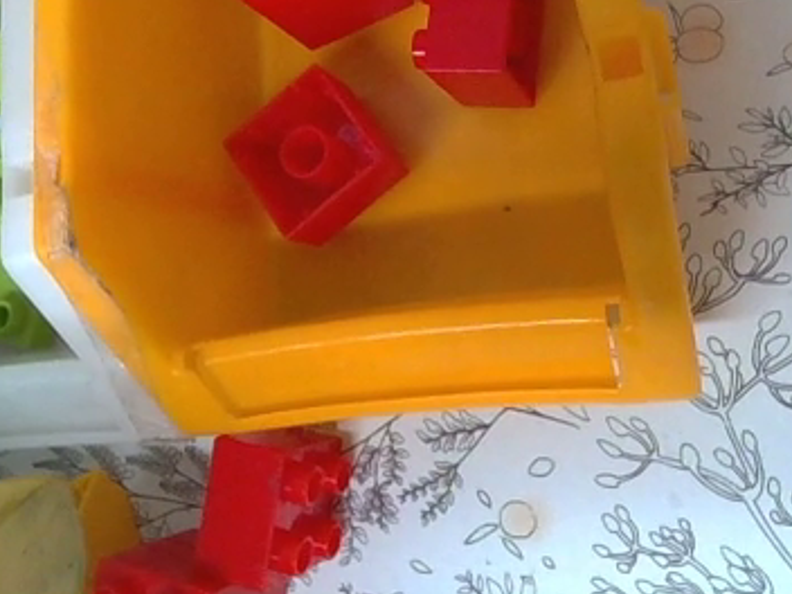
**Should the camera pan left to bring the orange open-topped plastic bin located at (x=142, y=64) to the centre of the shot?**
yes

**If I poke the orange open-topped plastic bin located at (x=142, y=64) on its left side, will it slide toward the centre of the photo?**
yes

